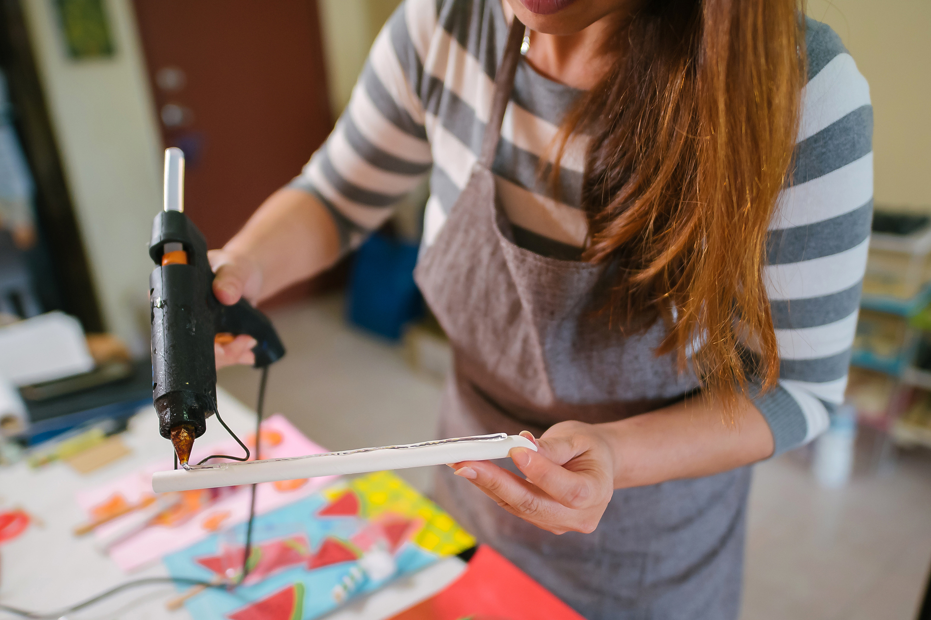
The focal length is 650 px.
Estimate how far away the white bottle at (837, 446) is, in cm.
204.1
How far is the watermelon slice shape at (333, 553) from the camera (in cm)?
72.4
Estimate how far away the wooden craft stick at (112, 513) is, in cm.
78.5
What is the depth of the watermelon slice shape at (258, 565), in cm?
72.0
